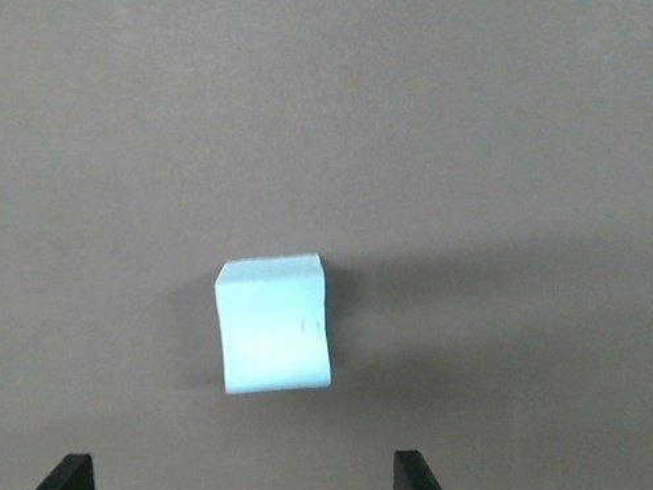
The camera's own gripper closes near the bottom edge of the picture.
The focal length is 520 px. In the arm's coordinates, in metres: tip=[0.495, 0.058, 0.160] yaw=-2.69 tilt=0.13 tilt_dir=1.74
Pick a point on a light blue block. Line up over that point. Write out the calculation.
Light blue block: pixel (269, 298)
Spot straight below the gripper: (265, 368)
Error right in the image ≈ 0.002 m
Error up in the image ≈ 0.037 m
Image right, in the arm's axes = (cos(yaw), sin(yaw)) = (cos(-2.69), sin(-2.69)) = (-0.900, -0.436)
Image up, in the arm's axes = (-sin(yaw), cos(yaw)) = (0.436, -0.900)
Move = error right × image right + error up × image up = 0.002 × (-0.900, -0.436) + 0.037 × (0.436, -0.900) = (0.014, -0.034) m
New position = tip + move = (0.495, 0.058) + (0.014, -0.034) = (0.509, 0.024) m
Length of the move = √(0.014² + (-0.034)²) = 0.037 m
Already lined up (within 0.02 m)? 0.037 ≥ 0.02, so no
